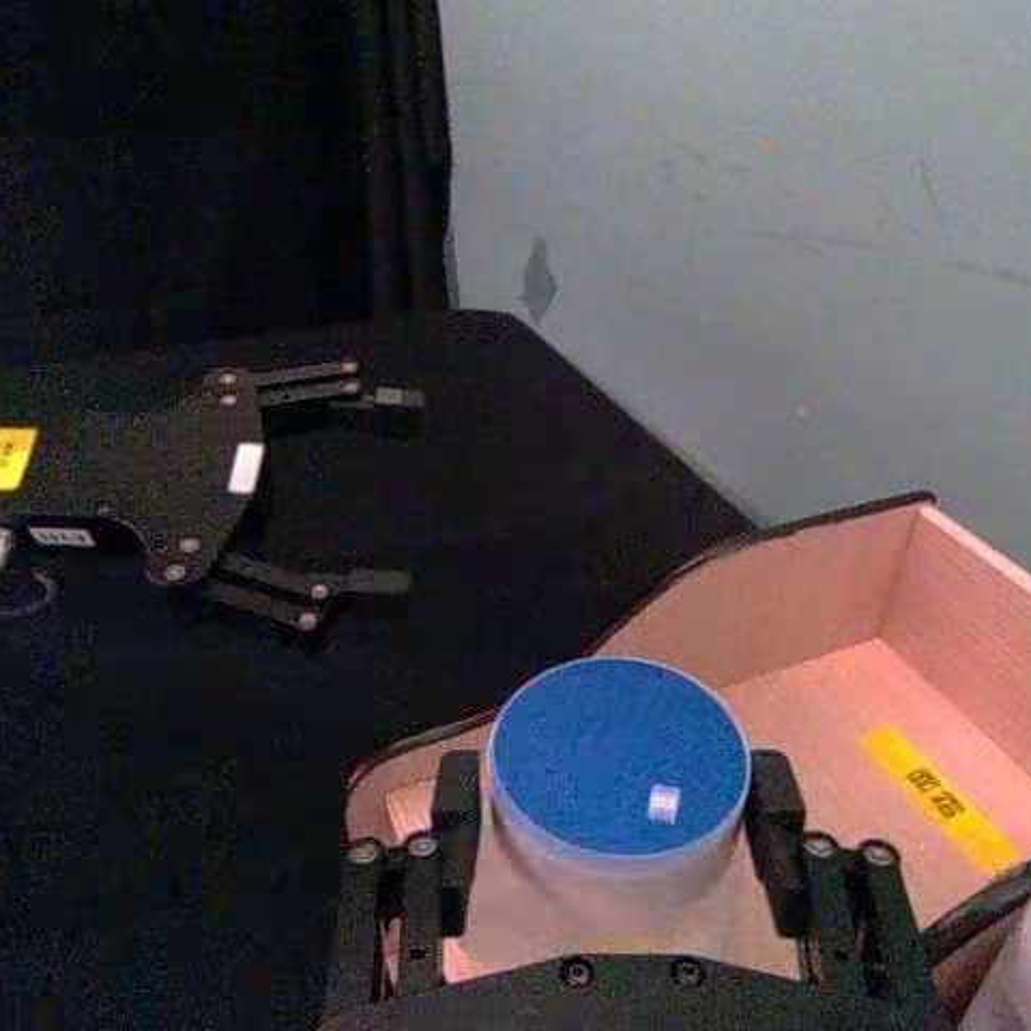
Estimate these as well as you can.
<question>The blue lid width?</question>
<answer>0.045 m.</answer>
